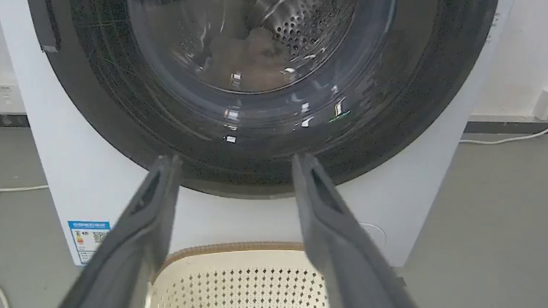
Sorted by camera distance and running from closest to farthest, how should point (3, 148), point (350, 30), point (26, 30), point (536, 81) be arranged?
point (26, 30)
point (350, 30)
point (3, 148)
point (536, 81)

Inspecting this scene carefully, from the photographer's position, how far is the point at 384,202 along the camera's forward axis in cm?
58.3

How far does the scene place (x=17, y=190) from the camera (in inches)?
31.18

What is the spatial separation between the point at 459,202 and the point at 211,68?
72.4cm

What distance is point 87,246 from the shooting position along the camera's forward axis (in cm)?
57.9

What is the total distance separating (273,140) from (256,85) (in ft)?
0.288

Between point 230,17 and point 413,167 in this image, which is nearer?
point 230,17

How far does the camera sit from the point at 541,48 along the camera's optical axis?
1.050 meters

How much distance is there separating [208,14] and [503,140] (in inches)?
42.43

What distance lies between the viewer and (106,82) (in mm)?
397

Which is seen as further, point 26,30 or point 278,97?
point 278,97

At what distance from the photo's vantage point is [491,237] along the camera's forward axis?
0.809 m

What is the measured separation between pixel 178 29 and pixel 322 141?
231 millimetres

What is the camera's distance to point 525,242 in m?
0.804

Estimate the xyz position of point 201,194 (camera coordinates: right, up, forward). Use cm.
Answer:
(-11.2, -6.3, 53.5)

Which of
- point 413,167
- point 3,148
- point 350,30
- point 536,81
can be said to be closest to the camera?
point 350,30

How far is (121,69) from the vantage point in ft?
1.313

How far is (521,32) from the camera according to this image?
3.318 ft

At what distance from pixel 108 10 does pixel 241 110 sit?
0.689ft

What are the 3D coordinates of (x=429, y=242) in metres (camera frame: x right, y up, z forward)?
(0.328, -0.188, 0.782)

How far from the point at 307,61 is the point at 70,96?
302 mm

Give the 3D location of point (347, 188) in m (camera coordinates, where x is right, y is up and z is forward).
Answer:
(0.112, -0.054, 0.558)

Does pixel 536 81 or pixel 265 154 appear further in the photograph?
pixel 536 81
